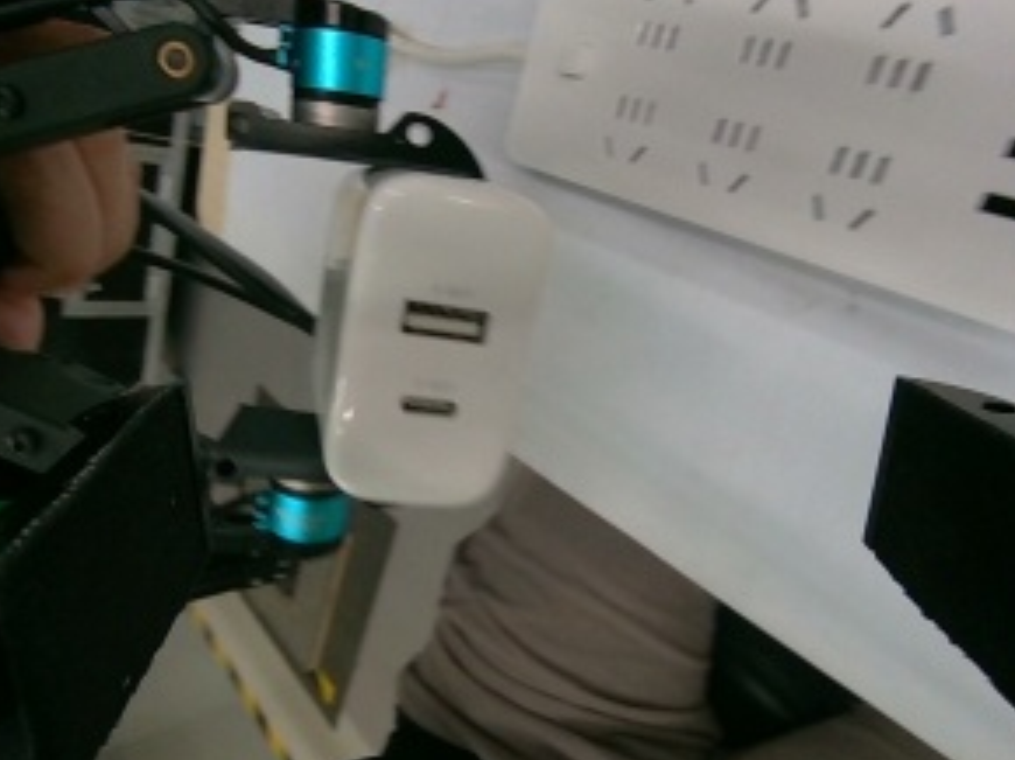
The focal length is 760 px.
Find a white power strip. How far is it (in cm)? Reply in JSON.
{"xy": [939, 145], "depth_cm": 20.5}
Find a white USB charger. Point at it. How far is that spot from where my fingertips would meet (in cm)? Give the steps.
Where the fingertips would meet: at (521, 460), depth ~ 11.2 cm
White USB charger: at (439, 239), depth ~ 10.2 cm
Ahead = object depth - fingertip depth = 10.2 - 11.2 = -1.0 cm
Right of the fingertips ~ -1.2 cm
Down from the fingertips ~ -3.0 cm
Total distance = sqrt(ahead**2 + right**2 + down**2) = sqrt((-1.0)**2 + (-1.2)**2 + (-3.0)**2) = 3.4 cm
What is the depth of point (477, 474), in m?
0.12
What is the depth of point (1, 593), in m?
0.06
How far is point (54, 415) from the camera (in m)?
0.13
